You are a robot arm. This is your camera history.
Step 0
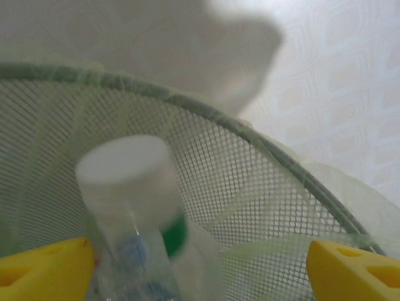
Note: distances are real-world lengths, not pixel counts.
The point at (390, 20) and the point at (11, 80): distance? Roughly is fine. Approximately 10 in.
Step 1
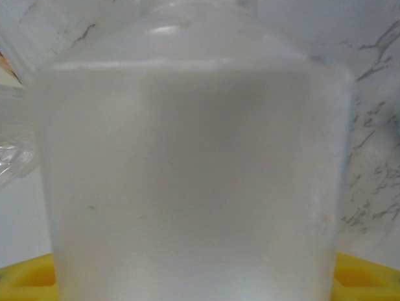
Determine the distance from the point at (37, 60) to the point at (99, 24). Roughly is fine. Roughly 1 in in a straight line.
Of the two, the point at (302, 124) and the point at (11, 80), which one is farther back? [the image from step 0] It's the point at (302, 124).
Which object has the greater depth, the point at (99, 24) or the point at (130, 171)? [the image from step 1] I'd go with the point at (99, 24).
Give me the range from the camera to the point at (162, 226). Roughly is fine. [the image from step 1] Close to 2 in.
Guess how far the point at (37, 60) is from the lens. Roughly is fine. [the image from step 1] The depth is 4 in.
